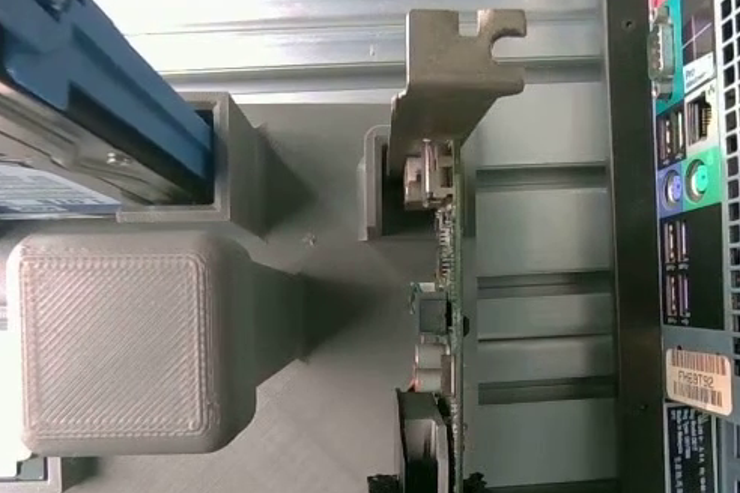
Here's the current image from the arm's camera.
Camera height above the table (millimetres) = 219
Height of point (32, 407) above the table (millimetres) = 142
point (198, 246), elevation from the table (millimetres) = 142
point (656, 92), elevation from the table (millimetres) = 25
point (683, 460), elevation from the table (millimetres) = 16
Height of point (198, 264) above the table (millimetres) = 143
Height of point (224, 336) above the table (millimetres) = 140
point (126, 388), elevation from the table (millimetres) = 143
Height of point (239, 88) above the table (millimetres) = 0
